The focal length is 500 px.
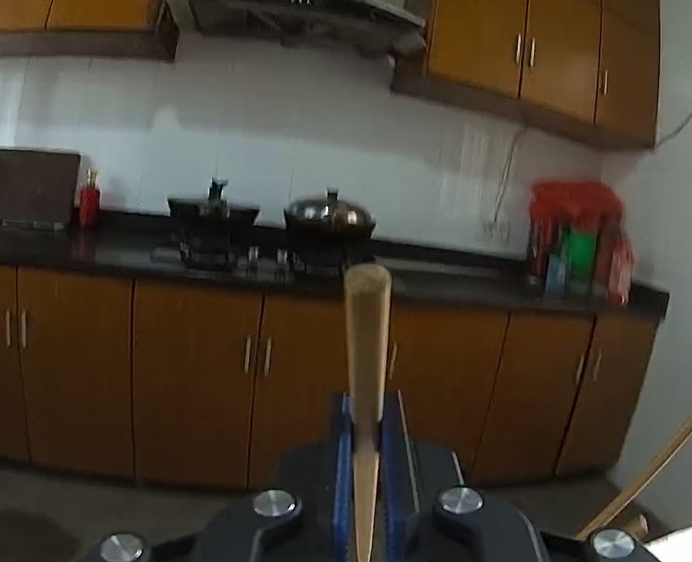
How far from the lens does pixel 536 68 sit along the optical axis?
1.630m

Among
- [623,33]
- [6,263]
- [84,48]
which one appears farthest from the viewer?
[623,33]

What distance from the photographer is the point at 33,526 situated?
1109 millimetres

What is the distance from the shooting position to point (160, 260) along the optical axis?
1414mm

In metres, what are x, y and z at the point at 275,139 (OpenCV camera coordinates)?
(-0.277, -0.552, 1.864)

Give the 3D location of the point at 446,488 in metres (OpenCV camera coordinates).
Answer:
(0.018, 0.037, 0.082)

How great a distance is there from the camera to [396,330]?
149.1 cm

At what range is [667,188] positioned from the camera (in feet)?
5.695

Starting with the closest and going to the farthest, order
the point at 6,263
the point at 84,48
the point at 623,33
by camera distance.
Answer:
1. the point at 6,263
2. the point at 84,48
3. the point at 623,33

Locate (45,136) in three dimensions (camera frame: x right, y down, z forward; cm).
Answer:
(-121.9, -58.4, 166.8)

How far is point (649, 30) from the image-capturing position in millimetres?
1698

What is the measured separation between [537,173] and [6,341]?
2211 millimetres

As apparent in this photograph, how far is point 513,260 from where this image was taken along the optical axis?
84.38 inches

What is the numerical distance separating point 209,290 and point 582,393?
4.547 ft

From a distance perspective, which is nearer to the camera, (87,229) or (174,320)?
(174,320)

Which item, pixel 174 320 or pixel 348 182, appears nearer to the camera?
pixel 174 320

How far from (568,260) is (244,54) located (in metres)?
1.583

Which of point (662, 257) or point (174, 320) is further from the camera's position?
point (662, 257)

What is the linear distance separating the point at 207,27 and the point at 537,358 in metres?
1.718

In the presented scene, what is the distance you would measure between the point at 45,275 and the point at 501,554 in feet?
4.859

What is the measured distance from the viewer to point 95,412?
1.344m

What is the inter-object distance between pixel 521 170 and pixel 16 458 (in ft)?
7.657

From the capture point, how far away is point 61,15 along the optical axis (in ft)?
4.158
